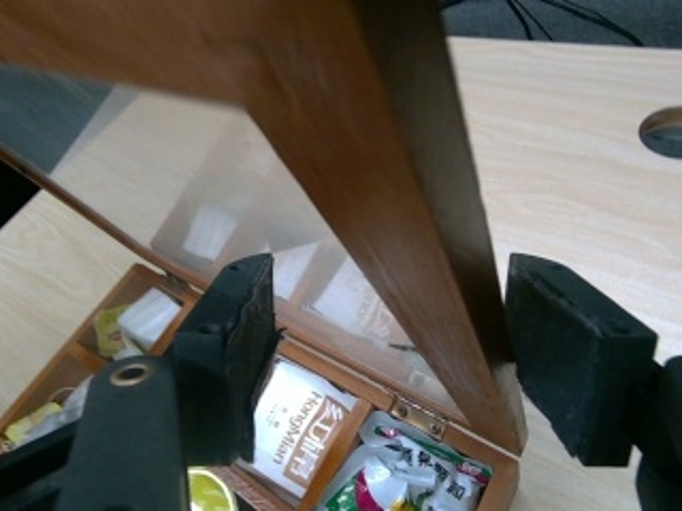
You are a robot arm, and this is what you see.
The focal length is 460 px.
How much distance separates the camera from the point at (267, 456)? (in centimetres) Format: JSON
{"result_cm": 21.9}

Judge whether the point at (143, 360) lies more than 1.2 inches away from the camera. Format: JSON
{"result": true}

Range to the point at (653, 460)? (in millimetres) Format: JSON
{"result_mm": 64}

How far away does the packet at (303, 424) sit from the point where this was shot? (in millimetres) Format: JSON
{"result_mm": 222}

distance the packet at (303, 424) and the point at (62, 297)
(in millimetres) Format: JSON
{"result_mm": 283}

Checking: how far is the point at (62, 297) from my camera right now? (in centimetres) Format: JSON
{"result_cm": 39.6}

